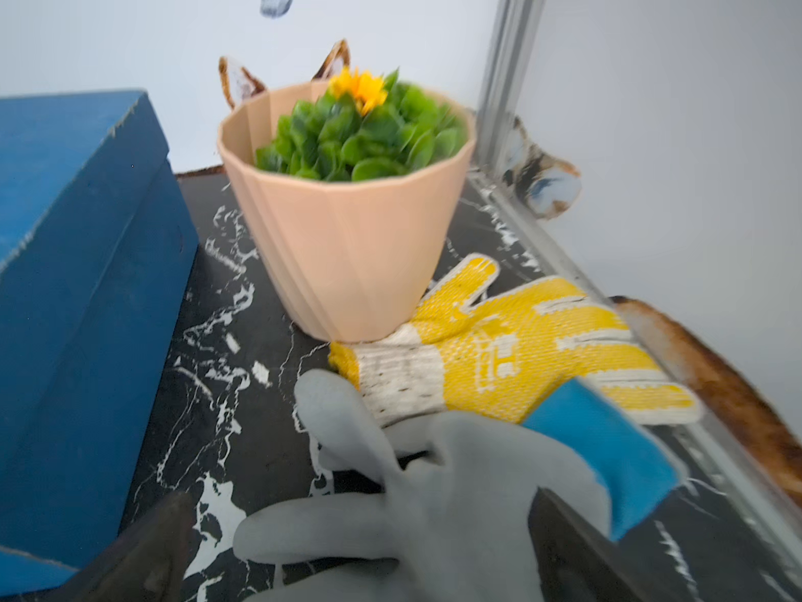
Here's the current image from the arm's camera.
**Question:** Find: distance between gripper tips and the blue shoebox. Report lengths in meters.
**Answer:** approximately 0.157 metres

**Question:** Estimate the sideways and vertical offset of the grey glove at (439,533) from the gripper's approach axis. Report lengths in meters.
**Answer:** 0.032 metres to the right, then 0.055 metres down

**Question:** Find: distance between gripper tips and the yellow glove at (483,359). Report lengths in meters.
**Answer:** approximately 0.139 metres

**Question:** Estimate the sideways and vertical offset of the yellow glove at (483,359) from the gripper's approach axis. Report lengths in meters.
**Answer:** 0.073 metres to the right, then 0.031 metres down

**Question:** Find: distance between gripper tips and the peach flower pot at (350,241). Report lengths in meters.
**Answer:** approximately 0.103 metres

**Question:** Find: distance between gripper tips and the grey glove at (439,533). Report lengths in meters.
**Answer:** approximately 0.069 metres

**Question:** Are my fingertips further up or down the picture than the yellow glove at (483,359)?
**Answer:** down

